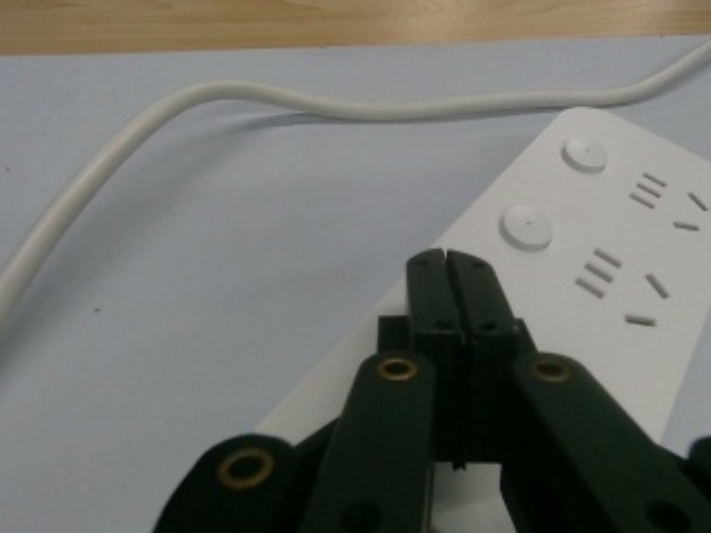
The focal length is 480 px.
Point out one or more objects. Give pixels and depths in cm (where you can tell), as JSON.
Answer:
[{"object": "strip", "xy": [612, 272], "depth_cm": 12.3}, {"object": "cable", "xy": [92, 189]}, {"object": "round button", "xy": [527, 227], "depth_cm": 12.9}]

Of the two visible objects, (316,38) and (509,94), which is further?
(316,38)

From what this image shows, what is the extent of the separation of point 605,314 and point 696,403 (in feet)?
0.17

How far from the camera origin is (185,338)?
0.14 metres

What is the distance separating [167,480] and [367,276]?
78 millimetres

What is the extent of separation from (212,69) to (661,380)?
0.682 feet

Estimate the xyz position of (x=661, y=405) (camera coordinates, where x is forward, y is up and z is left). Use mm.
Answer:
(102, -31, -68)

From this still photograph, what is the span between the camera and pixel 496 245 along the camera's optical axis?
12.7 cm

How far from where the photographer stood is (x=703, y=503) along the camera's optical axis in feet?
0.14

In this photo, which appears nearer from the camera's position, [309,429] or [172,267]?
[309,429]

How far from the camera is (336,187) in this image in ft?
0.59

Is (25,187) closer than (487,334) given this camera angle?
No

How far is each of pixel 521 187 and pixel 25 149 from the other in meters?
0.17

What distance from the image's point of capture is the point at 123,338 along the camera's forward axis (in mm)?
139

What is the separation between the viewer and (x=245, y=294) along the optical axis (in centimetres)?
15.0

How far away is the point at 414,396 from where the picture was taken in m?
0.06

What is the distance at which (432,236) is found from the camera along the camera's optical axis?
167 mm

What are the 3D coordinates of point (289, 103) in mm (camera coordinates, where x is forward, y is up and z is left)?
(192, 64, 25)
